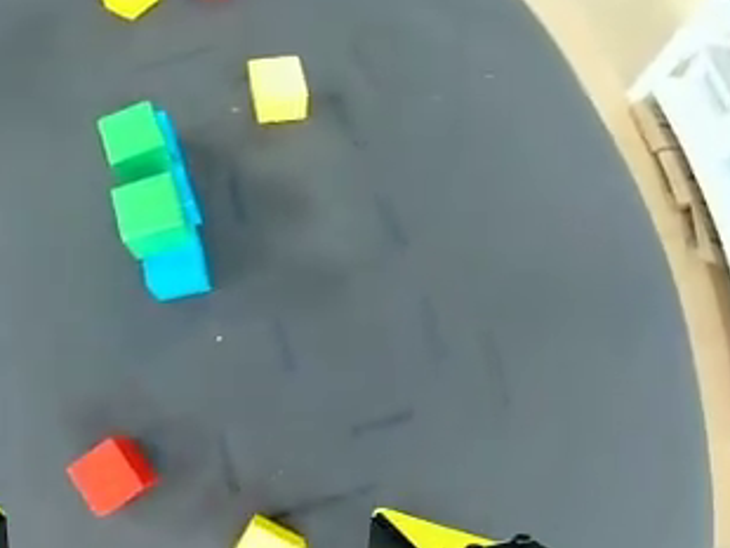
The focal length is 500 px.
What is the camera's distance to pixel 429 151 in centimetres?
32.0

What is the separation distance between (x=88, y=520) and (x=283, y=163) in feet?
0.789

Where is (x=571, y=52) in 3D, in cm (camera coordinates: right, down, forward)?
(73.5, -72.8, 144.7)

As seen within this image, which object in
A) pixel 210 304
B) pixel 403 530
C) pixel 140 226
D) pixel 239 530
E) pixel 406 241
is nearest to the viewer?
pixel 403 530

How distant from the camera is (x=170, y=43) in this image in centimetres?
31.5

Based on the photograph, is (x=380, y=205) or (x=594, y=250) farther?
(x=594, y=250)

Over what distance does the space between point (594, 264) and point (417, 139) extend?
5.72 inches

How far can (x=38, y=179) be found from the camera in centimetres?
26.7

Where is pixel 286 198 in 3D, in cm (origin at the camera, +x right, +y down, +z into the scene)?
(-4.5, -4.5, 29.1)

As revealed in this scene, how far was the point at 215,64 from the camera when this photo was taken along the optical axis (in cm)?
31.4

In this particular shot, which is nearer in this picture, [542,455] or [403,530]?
[403,530]

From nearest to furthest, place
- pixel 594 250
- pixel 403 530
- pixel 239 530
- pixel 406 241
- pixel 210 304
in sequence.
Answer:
pixel 403 530 → pixel 239 530 → pixel 210 304 → pixel 406 241 → pixel 594 250

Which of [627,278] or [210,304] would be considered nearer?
[210,304]

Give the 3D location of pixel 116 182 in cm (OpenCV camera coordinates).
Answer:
(-14.8, -6.1, 27.6)

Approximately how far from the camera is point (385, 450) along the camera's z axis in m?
0.260

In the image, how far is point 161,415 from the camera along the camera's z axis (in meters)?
0.241

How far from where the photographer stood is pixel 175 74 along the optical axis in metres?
0.307

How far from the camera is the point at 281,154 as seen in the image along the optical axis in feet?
0.985

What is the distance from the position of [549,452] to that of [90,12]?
453 millimetres

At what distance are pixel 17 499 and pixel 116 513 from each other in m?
0.063

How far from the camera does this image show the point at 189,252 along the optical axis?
0.239 meters

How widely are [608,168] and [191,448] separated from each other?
35.2 cm

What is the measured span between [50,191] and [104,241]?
5.6cm
